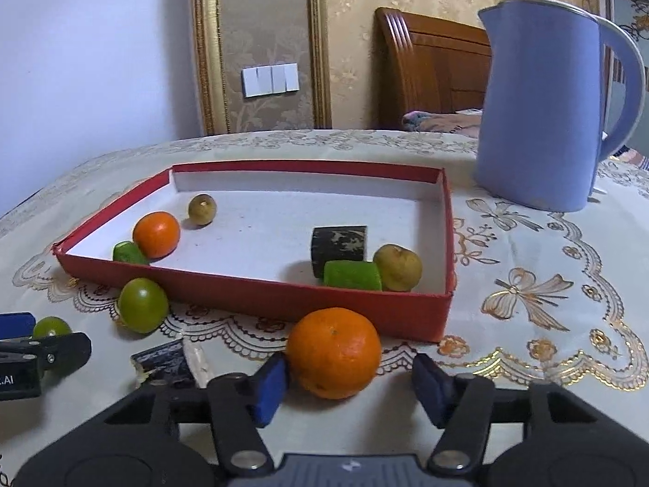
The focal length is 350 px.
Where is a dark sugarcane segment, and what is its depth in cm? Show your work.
Pixel: (339, 249)
Edges: (310, 253), (366, 253)
Span in the image = 366 − 310 = 56 px
Actual span ≈ 3.3 cm
Distance from the camera = focal length × actual span / span in the image = 350 × 3.3 / 56 = 20.6 cm
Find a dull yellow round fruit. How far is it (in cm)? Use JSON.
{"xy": [398, 267], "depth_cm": 20.1}
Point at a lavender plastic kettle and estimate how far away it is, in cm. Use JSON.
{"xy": [541, 107], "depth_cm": 28.0}
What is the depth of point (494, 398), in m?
0.081
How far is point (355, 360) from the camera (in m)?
0.126
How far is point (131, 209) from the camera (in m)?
0.316
